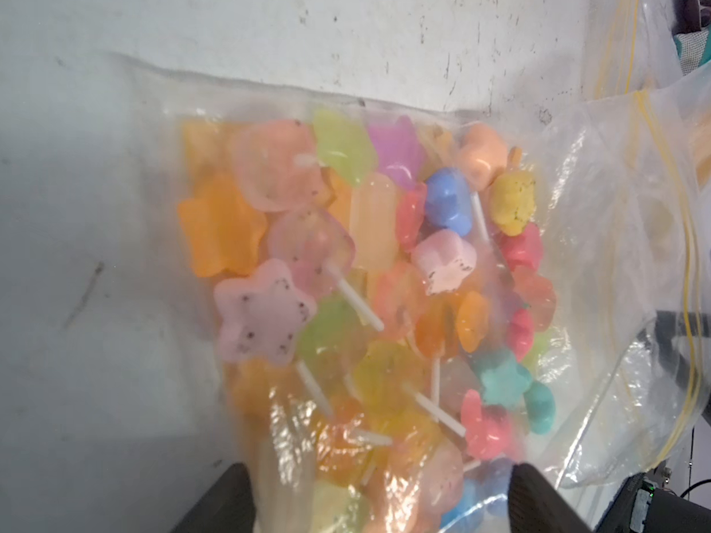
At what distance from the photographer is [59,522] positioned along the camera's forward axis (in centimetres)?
8.0

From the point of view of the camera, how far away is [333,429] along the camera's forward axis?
0.107 meters

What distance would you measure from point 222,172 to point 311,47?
0.041 m

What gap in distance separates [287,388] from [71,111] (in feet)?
0.229

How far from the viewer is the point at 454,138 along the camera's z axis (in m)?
0.141

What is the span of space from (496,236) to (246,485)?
4.39 inches

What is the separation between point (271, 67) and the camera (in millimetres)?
98

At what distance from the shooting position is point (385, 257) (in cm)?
11.7

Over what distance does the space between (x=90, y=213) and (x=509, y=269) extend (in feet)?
0.433

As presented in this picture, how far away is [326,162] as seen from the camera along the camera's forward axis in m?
0.104

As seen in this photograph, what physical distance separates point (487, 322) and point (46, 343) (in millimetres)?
127

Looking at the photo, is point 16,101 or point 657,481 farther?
point 657,481

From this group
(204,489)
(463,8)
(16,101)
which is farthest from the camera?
(463,8)

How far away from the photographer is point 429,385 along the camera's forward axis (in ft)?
0.414

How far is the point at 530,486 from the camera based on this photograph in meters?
0.083

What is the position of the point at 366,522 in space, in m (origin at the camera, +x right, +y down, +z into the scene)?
(0.004, 0.071, 0.114)

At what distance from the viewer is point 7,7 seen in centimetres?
7.0

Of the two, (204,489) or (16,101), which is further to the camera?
(204,489)

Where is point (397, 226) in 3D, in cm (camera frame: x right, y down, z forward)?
(1.3, -1.2, 11.9)

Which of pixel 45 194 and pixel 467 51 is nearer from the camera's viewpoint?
pixel 45 194

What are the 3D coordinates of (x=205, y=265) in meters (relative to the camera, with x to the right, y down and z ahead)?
(-0.032, 0.000, 0.087)

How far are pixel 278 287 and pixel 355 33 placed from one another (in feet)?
0.241

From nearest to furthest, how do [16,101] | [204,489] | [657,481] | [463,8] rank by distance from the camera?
[16,101]
[204,489]
[463,8]
[657,481]
